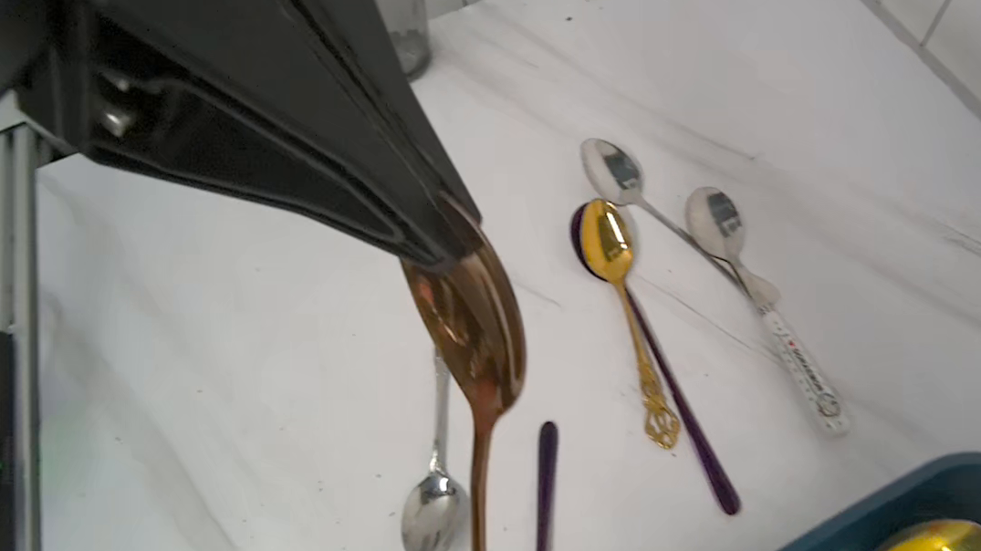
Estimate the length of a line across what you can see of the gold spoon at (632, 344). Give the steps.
True span ~ 15.9 cm
Opposite edges: (595, 200), (659, 444)
Span in pixels = sqrt((659 - 595)**2 + (444 - 200)**2) = 252 px
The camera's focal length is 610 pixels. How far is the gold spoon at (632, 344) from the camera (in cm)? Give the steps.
Depth = focal length * true span / span in pixels = 610 * 15.9 / 252 = 38.5 cm
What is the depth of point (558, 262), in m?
0.438
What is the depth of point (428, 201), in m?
0.119
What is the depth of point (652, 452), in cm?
37.2
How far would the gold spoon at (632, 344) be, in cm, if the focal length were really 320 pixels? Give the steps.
Depth = focal length * true span / span in pixels = 320 * 15.9 / 252 = 20.2 cm
